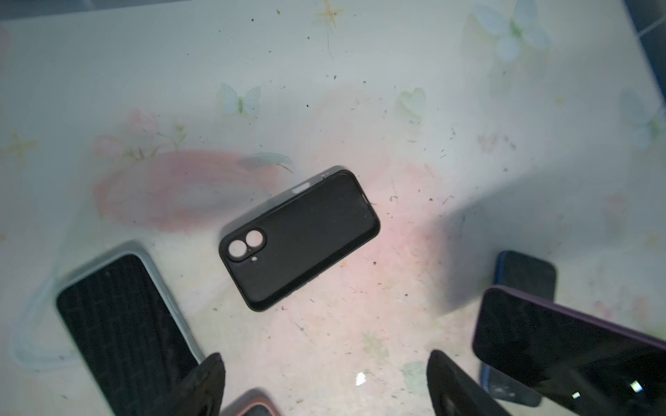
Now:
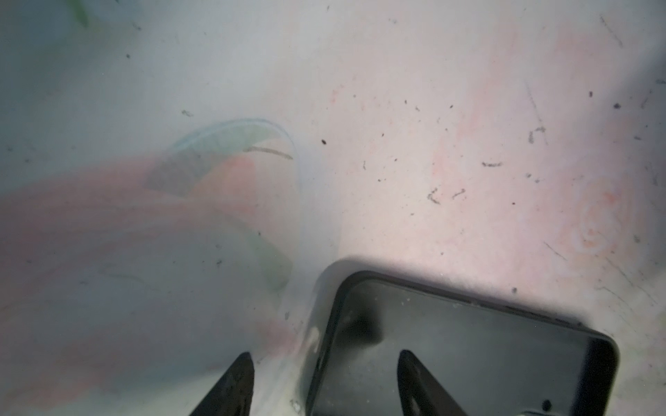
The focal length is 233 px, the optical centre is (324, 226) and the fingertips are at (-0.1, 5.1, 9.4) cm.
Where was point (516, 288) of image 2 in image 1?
[376, 262]
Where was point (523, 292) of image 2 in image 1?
[379, 266]
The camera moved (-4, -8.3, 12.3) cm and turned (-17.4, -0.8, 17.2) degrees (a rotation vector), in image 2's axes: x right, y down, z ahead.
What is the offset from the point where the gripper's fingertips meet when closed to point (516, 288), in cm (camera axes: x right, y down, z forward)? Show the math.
In image 1: (376, 262)
Lens distortion: small
Corrected for the turn = (376, 262) rotated by (17.4, 0.8, -17.2) degrees = (378, 174)
Parallax in x = 378 - 516 = -138 px
Pixels from centre = 378 - 324 = 54 px
Depth = (focal length * move right - pixels from centre * move ahead) / parallax = (233 * (-4) - 54 * 12.3) / (-138) = (-932 - 664.2) / (-138) = -1596.2 / (-138) = 11.6 cm
Right of the camera ~ 9.6 cm
Down from the camera ~ 2.8 cm
From the fingertips = (right, down, depth) - fingertips = (9.6, 2.8, 11.6) - (-0.1, 5.1, 9.4) = (9.7, -2.3, 2.2) cm
Between the fingers? no
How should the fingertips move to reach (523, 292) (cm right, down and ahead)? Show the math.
In image 1: (379, 266)
Lens distortion: small
Corrected for the turn = (379, 266) rotated by (17.4, 0.8, -17.2) degrees = (382, 177)
Parallax in x = 382 - 523 = -141 px
Pixels from centre = 382 - 324 = 58 px
Depth = (focal length * move right - pixels from centre * move ahead) / parallax = (233 * (-4) - 58 * 12.3) / (-141) = (-932 - 713.4) / (-141) = -1645.4 / (-141) = 11.7 cm
Right of the camera ~ 10.1 cm
Down from the camera ~ 3.0 cm
From the fingertips = (right, down, depth) - fingertips = (10.1, 3.0, 11.7) - (-0.1, 5.1, 9.4) = (10.2, -2.1, 2.3) cm
Between the fingers? no
